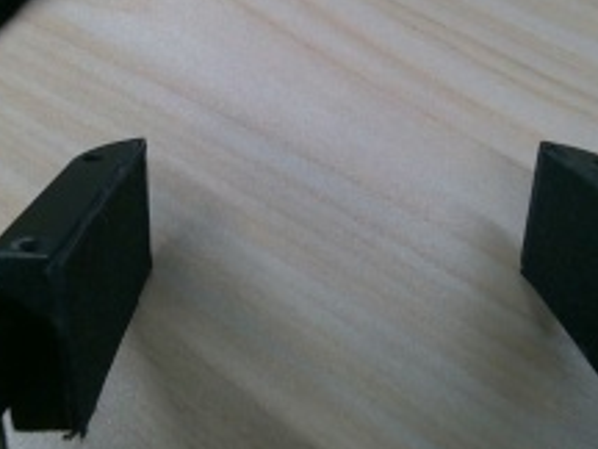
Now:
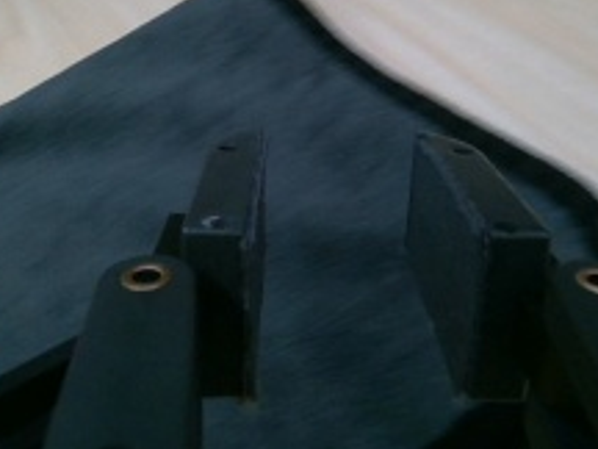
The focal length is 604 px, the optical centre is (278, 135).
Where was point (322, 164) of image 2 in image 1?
out of view
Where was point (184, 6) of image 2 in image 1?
out of view
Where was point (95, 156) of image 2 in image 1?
out of view
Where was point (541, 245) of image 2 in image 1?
on the gripper
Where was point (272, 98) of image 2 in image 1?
out of view
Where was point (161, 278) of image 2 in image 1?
on the gripper
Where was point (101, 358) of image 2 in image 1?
on the gripper
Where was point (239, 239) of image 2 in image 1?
on the gripper
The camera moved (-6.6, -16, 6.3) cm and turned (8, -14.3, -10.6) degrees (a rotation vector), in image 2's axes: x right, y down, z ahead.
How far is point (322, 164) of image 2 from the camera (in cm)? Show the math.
Same point in image 1: out of view, so can't triangulate
Depth by eye ≈ 19.5 cm
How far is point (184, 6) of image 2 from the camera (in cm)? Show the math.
Same point in image 1: out of view, so can't triangulate
Depth by eye ≈ 23.5 cm
